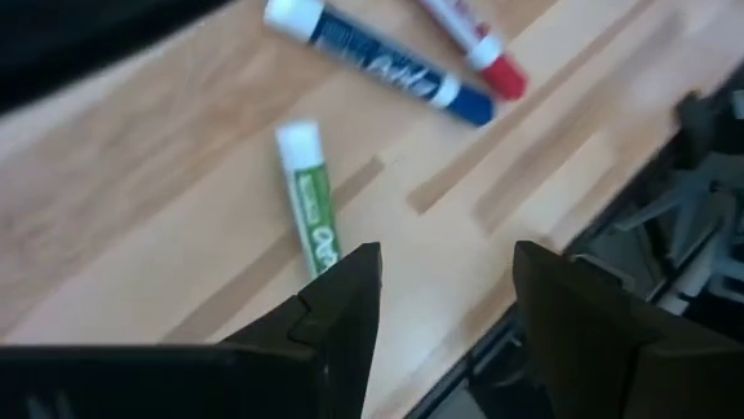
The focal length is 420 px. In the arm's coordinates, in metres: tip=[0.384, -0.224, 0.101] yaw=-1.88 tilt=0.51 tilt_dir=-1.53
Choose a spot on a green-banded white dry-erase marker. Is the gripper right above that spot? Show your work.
Green-banded white dry-erase marker: at (308, 199)
Spot straight below the gripper: (330, 194)
Gap right in the picture ~ -0.015 m
Gap up in the picture ~ 0.001 m
Picture right, in the arm's axes = (cos(yaw), sin(yaw)) = (cos(-1.88), sin(-1.88)) = (-0.304, -0.953)
Picture up, in the arm's axes = (-sin(yaw), cos(yaw)) = (0.953, -0.304)
Move = gap right * picture right + gap up * picture up = -0.015 * (-0.304, -0.953) + 0.001 * (0.953, -0.304) = (0.006, 0.014) m
Goal = tip + move = (0.384, -0.224) + (0.006, 0.014) = (0.390, -0.210) m
Length of the move = sqrt(0.006**2 + 0.014**2) = 0.015 m
Lined up (within 0.02 m)? 0.015 < 0.02, so yes
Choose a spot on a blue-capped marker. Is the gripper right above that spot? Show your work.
Blue-capped marker: at (384, 69)
Spot straight below the gripper: (330, 194)
Gap right in the picture ~ 0.021 m
Gap up in the picture ~ 0.058 m
Picture right, in the arm's axes = (cos(yaw), sin(yaw)) = (cos(-1.88), sin(-1.88)) = (-0.304, -0.953)
Picture up, in the arm's axes = (-sin(yaw), cos(yaw)) = (0.953, -0.304)
Move = gap right * picture right + gap up * picture up = 0.021 * (-0.304, -0.953) + 0.058 * (0.953, -0.304) = (0.049, -0.038) m
Goal = tip + move = (0.384, -0.224) + (0.049, -0.038) = (0.433, -0.262) m
Length of the move = sqrt(0.049**2 + (-0.038)**2) = 0.062 m
Lined up (within 0.02 m)? 0.062 >= 0.02, so no
